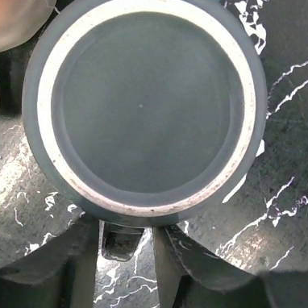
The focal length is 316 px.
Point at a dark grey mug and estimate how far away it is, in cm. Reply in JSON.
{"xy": [146, 100], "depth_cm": 10.7}
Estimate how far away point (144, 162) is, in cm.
11.2
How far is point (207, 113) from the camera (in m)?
0.11
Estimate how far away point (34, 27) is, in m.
0.16
